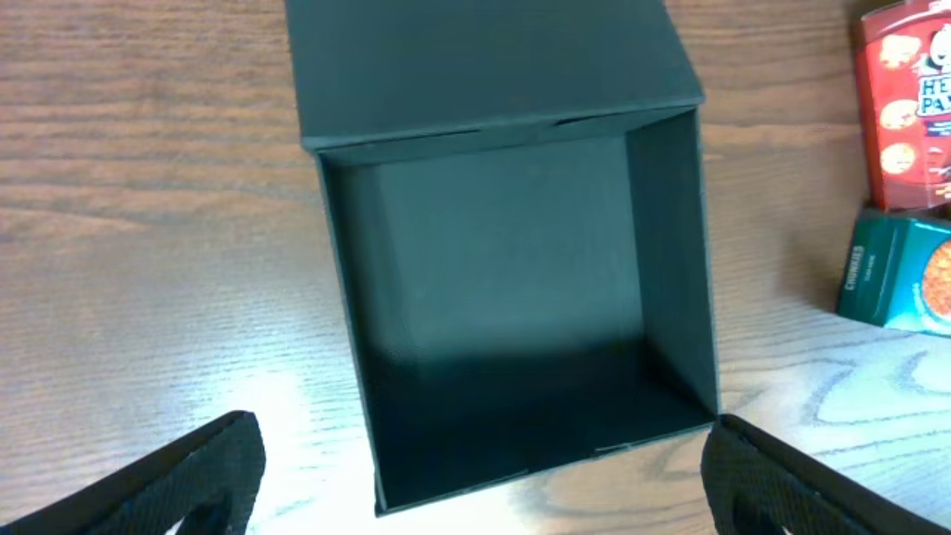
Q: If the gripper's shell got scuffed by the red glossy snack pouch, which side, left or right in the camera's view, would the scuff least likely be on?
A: left
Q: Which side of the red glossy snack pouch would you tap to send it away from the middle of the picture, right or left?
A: left
